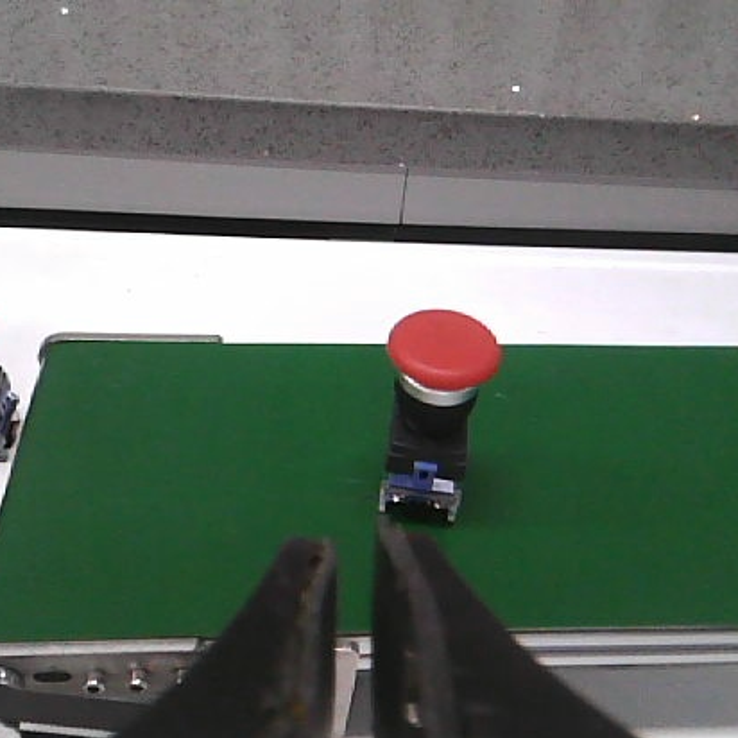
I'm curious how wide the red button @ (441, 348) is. 1.5 inches
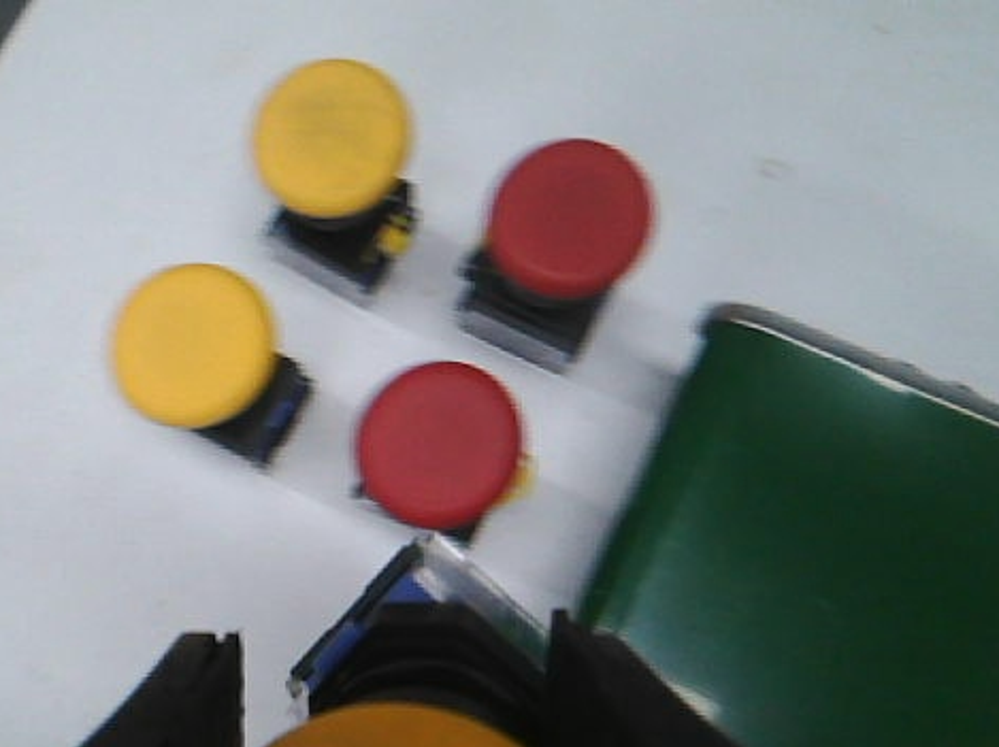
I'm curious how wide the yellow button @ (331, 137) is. 1.4 inches
